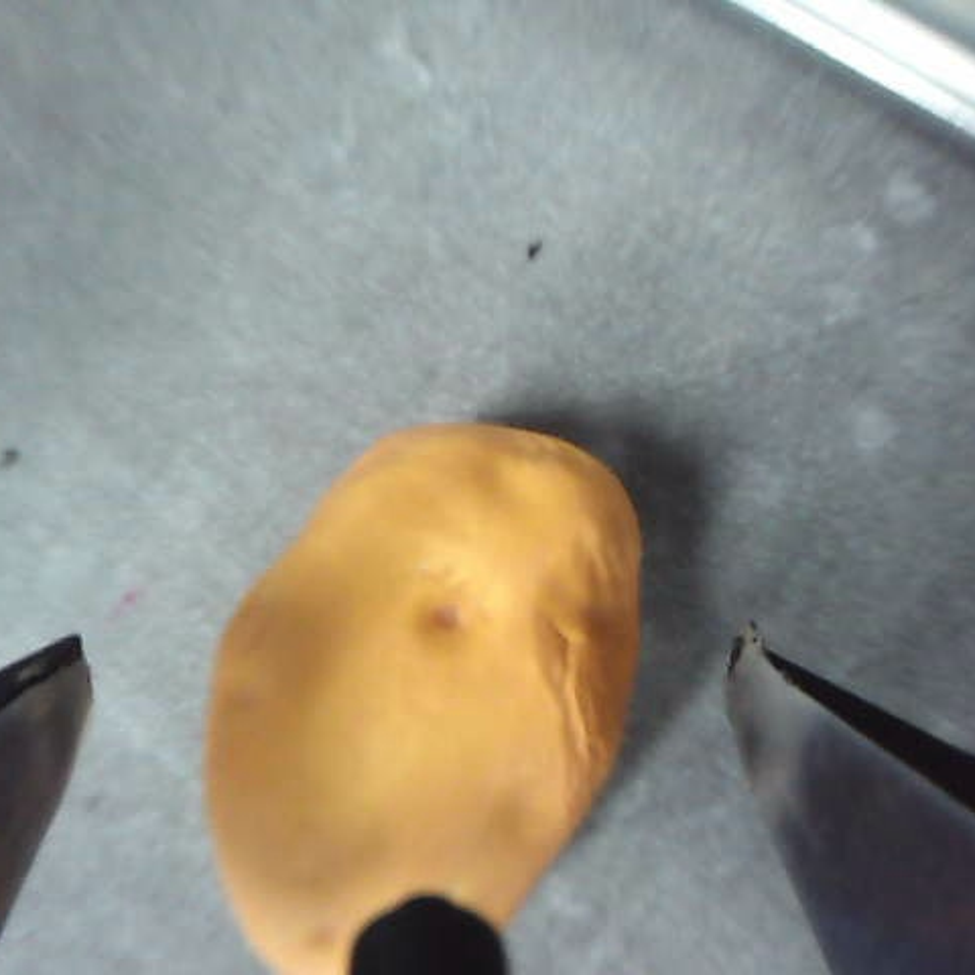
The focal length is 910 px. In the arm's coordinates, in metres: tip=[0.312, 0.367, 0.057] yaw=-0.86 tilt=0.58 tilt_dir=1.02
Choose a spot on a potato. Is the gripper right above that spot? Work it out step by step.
Potato: pixel (427, 681)
Spot straight below the gripper: (411, 661)
Error right in the picture ≈ 0.003 m
Error up in the picture ≈ -0.003 m
Picture right, in the arm's axes = (cos(yaw), sin(yaw)) = (cos(-0.86), sin(-0.86)) = (0.652, -0.758)
Picture up, in the arm's axes = (-sin(yaw), cos(yaw)) = (0.758, 0.652)
Move = error right · picture right + error up · picture up = 0.003 · (0.652, -0.758) + (-0.003) · (0.758, 0.652) = (0.000, -0.004) m
Goal = tip + move = (0.312, 0.367) + (0.000, -0.004) = (0.312, 0.363) m
Length of the move = √(0.000² + (-0.004)²) = 0.004 m
Lined up (within 0.02 m)? 0.004 < 0.02, so yes
